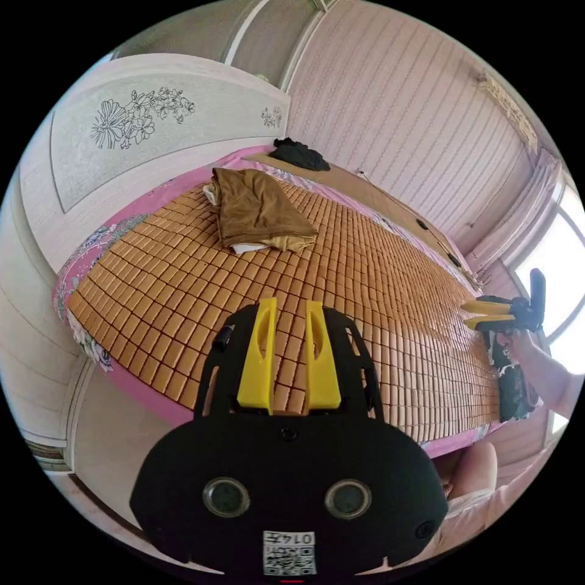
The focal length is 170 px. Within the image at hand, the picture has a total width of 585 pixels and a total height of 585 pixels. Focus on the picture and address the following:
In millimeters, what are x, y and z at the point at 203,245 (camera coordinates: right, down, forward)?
(-187, -108, 311)

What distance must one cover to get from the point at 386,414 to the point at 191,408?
29.8 cm

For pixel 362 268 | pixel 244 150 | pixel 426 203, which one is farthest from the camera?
pixel 426 203

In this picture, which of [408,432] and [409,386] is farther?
[409,386]

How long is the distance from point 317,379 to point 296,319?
0.212m

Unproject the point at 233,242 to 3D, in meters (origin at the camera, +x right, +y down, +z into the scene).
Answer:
(-0.121, -0.107, 0.309)

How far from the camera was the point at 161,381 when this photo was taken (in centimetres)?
16.7

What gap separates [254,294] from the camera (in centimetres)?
28.5

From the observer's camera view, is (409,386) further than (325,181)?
No

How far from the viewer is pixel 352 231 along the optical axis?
1.728 ft

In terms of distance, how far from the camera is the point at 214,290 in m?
0.265

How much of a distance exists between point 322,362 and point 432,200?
2.025 metres

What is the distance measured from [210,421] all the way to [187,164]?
30.88 inches

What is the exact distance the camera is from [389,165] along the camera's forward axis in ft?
3.729

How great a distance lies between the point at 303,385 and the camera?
224mm

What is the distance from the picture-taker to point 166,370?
177 mm

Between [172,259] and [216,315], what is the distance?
149mm

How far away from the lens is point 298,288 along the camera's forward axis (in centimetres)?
31.7

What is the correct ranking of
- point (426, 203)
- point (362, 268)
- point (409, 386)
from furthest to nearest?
1. point (426, 203)
2. point (362, 268)
3. point (409, 386)

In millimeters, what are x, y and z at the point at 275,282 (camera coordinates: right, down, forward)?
(-36, -29, 310)

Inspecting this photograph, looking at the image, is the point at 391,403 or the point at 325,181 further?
the point at 325,181

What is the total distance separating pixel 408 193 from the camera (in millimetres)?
1262

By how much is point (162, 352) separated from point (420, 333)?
0.529m
